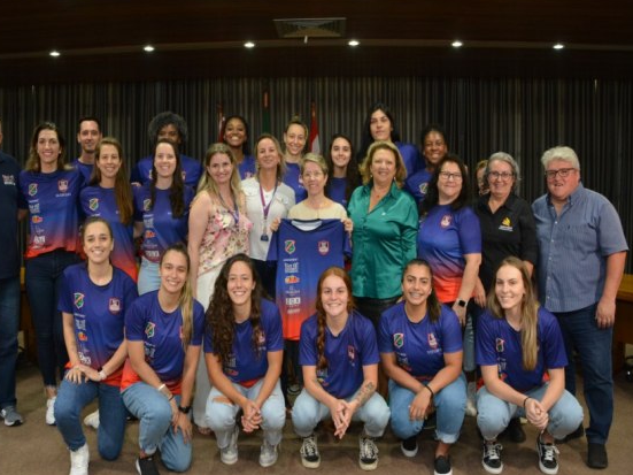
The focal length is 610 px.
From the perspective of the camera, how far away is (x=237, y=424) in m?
3.56

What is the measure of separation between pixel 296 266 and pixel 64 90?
19.8ft

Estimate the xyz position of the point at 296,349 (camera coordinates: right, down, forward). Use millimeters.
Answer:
(-124, 705, 3861)

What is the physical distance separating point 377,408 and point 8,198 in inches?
101

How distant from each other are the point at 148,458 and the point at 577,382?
133 inches

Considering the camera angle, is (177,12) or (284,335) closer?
(284,335)

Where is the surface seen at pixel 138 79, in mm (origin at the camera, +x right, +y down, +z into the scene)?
(-2283, -2016, 7774)

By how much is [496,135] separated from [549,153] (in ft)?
16.2

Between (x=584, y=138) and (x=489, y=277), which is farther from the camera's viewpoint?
(x=584, y=138)

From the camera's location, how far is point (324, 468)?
3.19m

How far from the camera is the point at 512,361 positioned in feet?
10.5

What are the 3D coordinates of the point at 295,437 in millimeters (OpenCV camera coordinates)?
(-122, 1173, 3576)

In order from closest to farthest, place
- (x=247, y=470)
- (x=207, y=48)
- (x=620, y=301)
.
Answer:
(x=247, y=470) → (x=620, y=301) → (x=207, y=48)

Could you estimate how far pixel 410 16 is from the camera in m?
5.08

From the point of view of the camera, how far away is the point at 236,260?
3245 millimetres

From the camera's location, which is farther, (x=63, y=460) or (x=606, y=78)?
(x=606, y=78)

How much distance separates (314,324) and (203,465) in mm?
937

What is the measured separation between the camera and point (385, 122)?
4.34m

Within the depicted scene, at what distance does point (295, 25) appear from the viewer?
5.27 m

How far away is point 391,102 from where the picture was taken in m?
8.01

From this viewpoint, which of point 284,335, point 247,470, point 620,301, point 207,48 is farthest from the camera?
point 207,48

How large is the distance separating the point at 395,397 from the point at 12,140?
7.27m

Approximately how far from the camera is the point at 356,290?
3.68 metres
